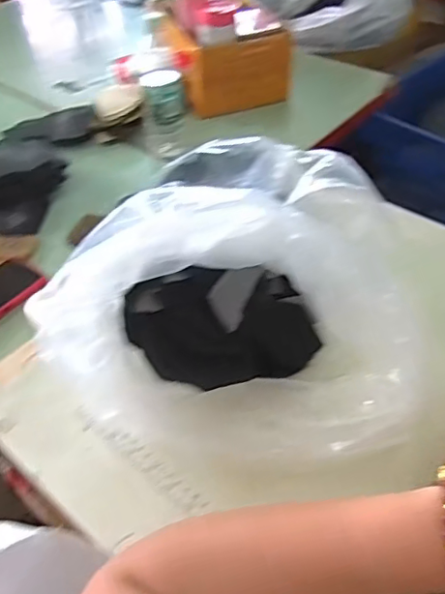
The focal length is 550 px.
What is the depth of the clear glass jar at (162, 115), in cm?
93.3
